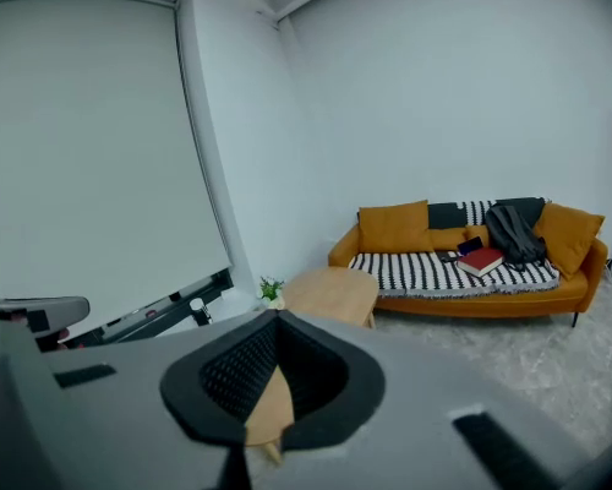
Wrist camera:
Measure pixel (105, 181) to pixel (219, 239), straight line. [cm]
Around 66.1 cm, point to point.
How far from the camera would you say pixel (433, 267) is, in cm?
103.7 cm from the camera.
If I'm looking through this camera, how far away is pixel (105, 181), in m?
The camera is 0.490 m from pixel (105, 181).
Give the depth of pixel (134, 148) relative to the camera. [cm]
56.8 cm from the camera.
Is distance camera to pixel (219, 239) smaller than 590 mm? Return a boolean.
false
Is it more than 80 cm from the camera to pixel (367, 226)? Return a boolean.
true
